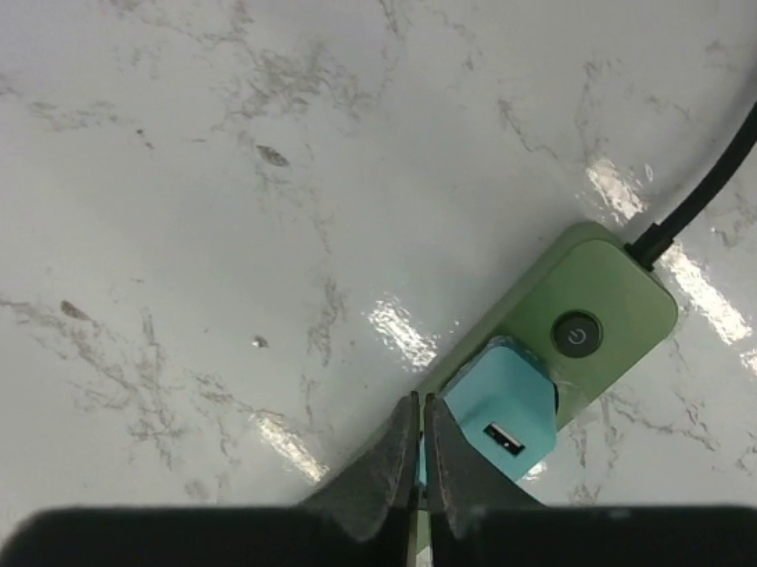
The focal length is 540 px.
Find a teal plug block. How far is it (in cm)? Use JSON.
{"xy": [501, 398], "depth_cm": 15.0}
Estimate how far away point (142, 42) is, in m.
0.21
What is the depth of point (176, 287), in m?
0.24
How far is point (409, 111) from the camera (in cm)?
19.9
